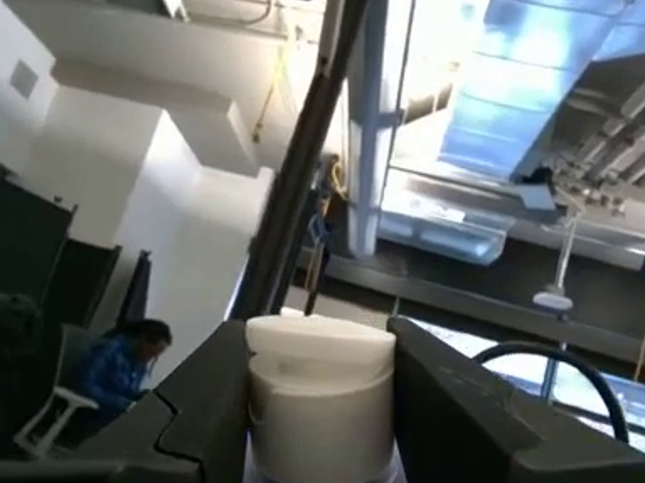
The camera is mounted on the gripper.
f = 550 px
<question>Work out how far the white cap at pixel (320,399) is from the camera's viewpoint. Roughly is fine. Don't use digits.</question>
<answer>nine centimetres</answer>
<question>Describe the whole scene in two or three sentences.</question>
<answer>A white, cylindrical object with a white top is held between two black gripper fingers in the foreground. The view is tilted and looks up toward a high ceiling with ducts, beams and hanging cables. On the left, a person in a blue patterned top sits in a chair near white walls.</answer>
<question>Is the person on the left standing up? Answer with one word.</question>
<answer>No</answer>
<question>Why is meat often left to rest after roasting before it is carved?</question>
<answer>Resting helps the meat hold on to its juices when it is cut.</answer>
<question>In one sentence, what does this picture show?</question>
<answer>A black gripper holds a white cylindrical object in a tall indoor space, with a seated person in the background.</answer>
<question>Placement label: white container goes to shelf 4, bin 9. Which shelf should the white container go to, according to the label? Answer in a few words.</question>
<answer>Shelf 4</answer>
